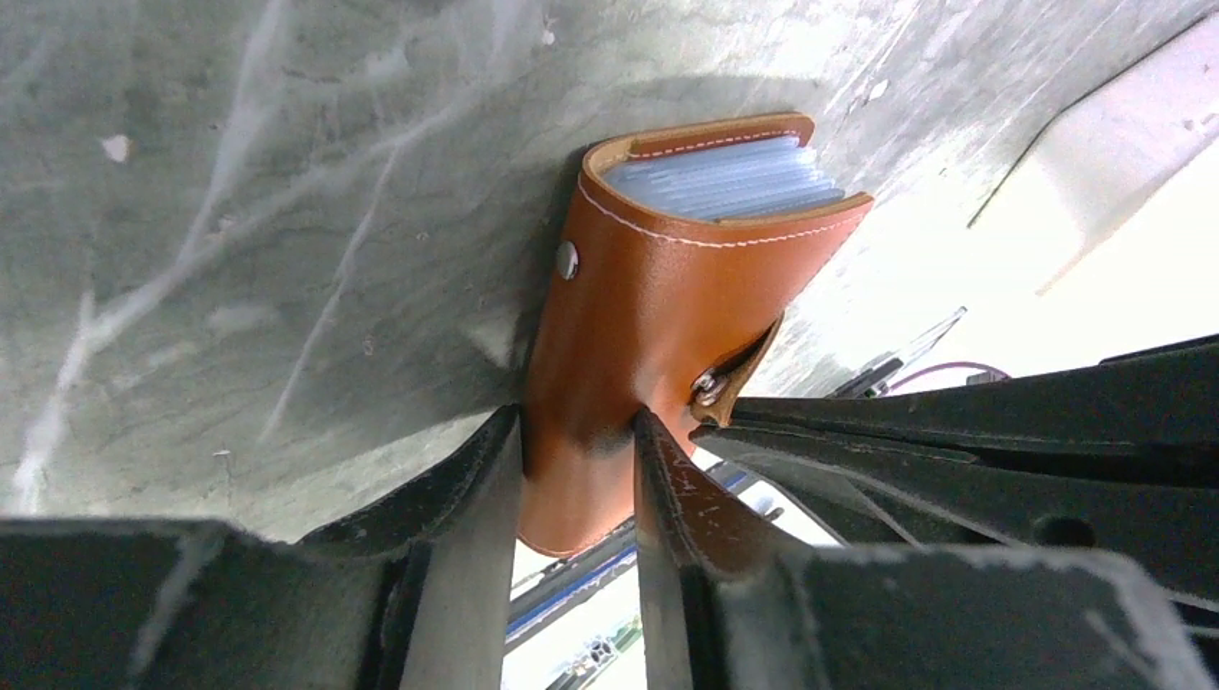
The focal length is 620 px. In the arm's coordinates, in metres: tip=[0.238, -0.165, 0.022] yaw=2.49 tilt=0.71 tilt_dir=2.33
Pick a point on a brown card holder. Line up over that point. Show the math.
Brown card holder: pixel (661, 316)
Going straight down, the gripper lands at: (582, 421)
Error right in the picture ≈ 0.013 m
Error up in the picture ≈ 0.043 m
Picture right, in the arm's axes = (cos(yaw), sin(yaw)) = (cos(2.49), sin(2.49)) = (-0.795, 0.606)
Picture up, in the arm's axes = (-sin(yaw), cos(yaw)) = (-0.606, -0.795)
Move = error right · picture right + error up · picture up = 0.013 · (-0.795, 0.606) + 0.043 · (-0.606, -0.795) = (-0.036, -0.026) m
New position = tip + move = (0.238, -0.165) + (-0.036, -0.026) = (0.202, -0.191) m
Distance to move = √((-0.036)² + (-0.026)²) = 0.044 m
Lined up before the move (within 0.02 m)? 0.044 ≥ 0.02, so no
